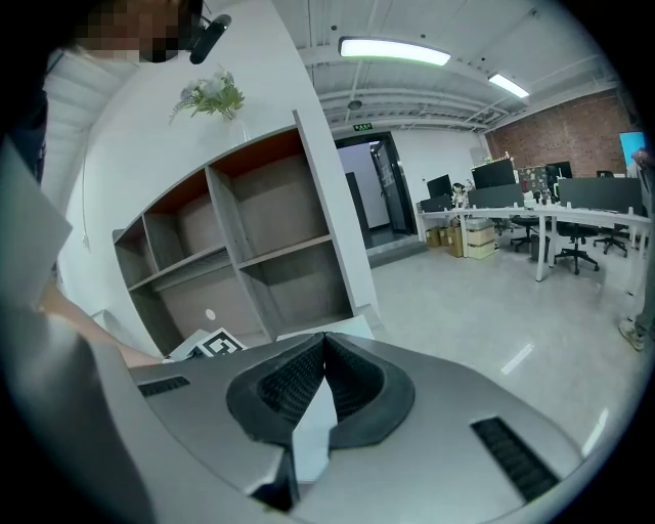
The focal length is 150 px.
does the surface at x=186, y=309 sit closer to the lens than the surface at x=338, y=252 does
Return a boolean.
False
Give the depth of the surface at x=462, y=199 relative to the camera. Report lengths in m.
1.883 metres
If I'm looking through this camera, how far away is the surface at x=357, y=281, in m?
0.509 metres
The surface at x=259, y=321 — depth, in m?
0.387 metres
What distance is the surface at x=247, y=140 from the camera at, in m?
0.327 metres
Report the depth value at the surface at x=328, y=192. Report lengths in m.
0.444 metres
